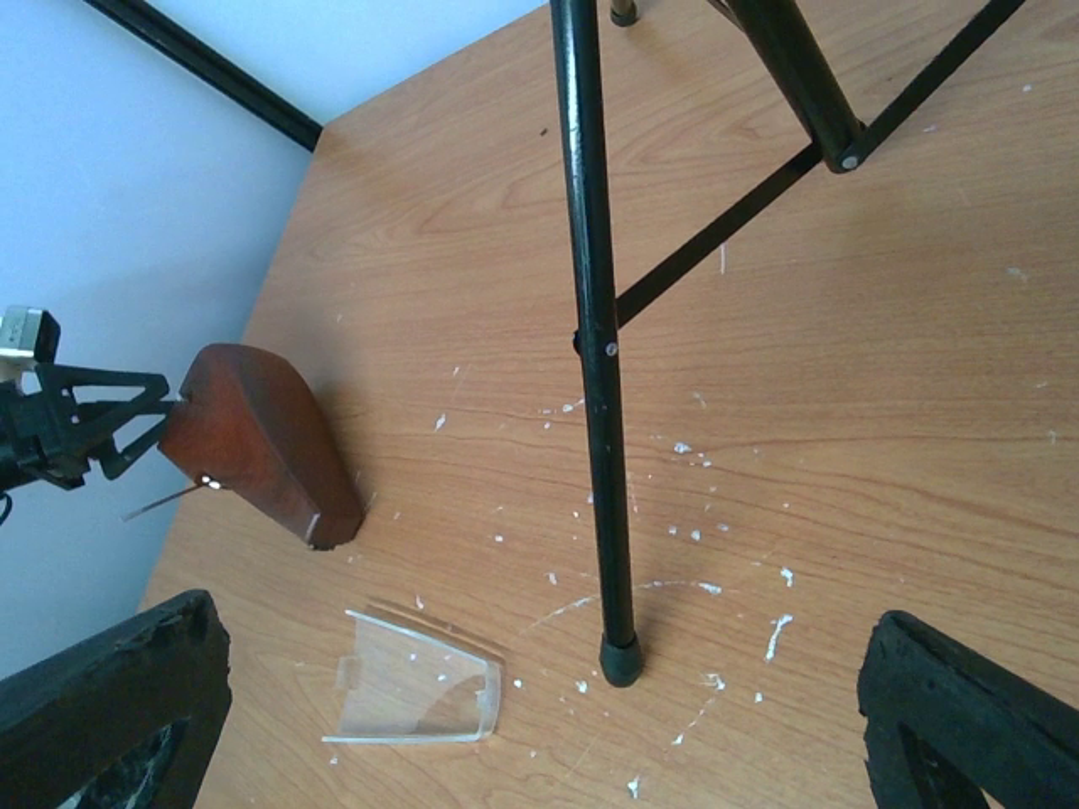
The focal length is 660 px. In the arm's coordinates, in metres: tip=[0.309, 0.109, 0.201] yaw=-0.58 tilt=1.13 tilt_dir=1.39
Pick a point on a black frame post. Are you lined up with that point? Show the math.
Black frame post: at (619, 632)
Spot straight below the gripper: (908, 701)
Offset right in the image ≈ -0.099 m
Offset up in the image ≈ 0.030 m
Image right, in the arm's axes = (cos(yaw), sin(yaw)) = (cos(-0.58), sin(-0.58)) = (0.836, -0.548)
Image up, in the arm's axes = (-sin(yaw), cos(yaw)) = (0.548, 0.836)
Move = offset right × image right + offset up × image up = -0.099 × (0.836, -0.548) + 0.030 × (0.548, 0.836) = (-0.066, 0.079) m
Target = tip + move = (0.309, 0.109) + (-0.066, 0.079) = (0.243, 0.188) m
Distance to move = √((-0.066)² + 0.079²) = 0.103 m
Lined up (within 0.02 m)? 0.103 ≥ 0.02, so no
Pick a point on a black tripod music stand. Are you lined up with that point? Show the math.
Black tripod music stand: at (582, 118)
Spot straight below the gripper: (908, 701)
Offset right in the image ≈ -0.010 m
Offset up in the image ≈ 0.145 m
Image right, in the arm's axes = (cos(yaw), sin(yaw)) = (cos(-0.58), sin(-0.58)) = (0.836, -0.548)
Image up, in the arm's axes = (-sin(yaw), cos(yaw)) = (0.548, 0.836)
Move = offset right × image right + offset up × image up = -0.010 × (0.836, -0.548) + 0.145 × (0.548, 0.836) = (0.071, 0.127) m
Target = tip + move = (0.309, 0.109) + (0.071, 0.127) = (0.380, 0.236) m
Distance to move = √(0.071² + 0.127²) = 0.145 m
Lined up (within 0.02 m)? 0.145 ≥ 0.02, so no
